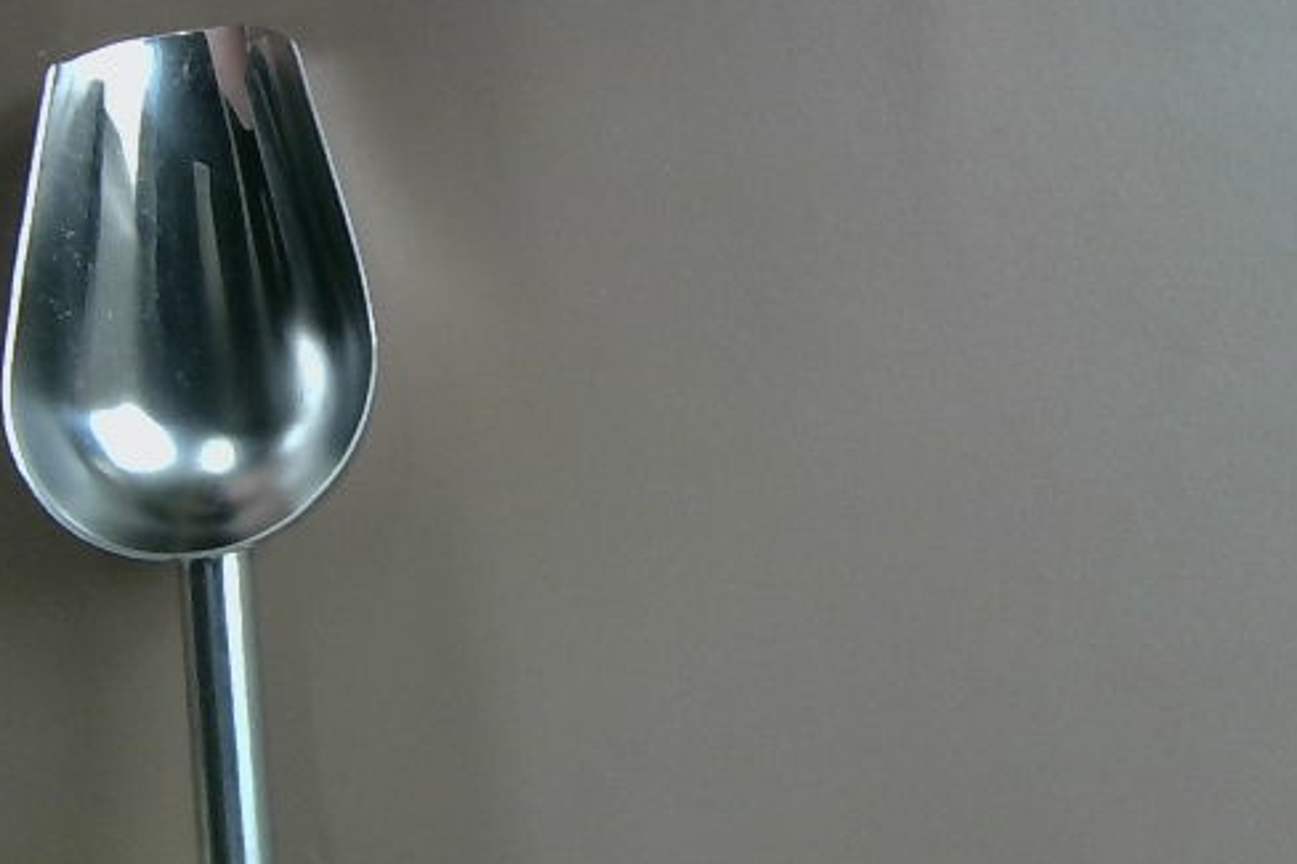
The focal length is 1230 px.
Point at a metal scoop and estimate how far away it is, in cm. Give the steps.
Pixel: (190, 320)
Endpoints: (10, 446), (332, 486)
Apparent size = √((332 - 10)² + (486 - 446)²) = 324 px
True size ≈ 8.2 cm
Depth = focal length × true size / apparent size = 1230 × 8.2 / 324 = 31.1 cm
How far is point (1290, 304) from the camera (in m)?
0.34
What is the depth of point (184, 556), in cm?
30.6
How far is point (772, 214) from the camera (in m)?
0.35
